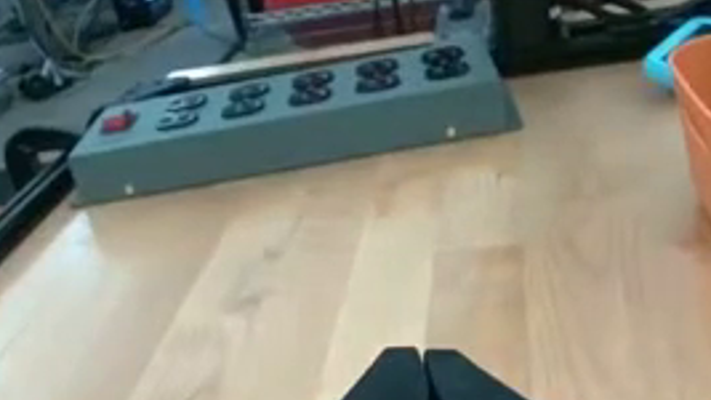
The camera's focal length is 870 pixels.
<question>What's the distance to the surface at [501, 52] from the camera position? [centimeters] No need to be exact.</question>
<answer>71 cm</answer>
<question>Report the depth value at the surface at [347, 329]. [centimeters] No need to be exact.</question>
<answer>43 cm</answer>
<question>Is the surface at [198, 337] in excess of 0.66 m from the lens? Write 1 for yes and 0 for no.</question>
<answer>0</answer>
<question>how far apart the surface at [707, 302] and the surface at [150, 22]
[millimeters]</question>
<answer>5229 mm</answer>
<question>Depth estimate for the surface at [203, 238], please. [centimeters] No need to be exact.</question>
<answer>55 cm</answer>
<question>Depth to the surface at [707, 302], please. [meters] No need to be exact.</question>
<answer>0.39 m</answer>
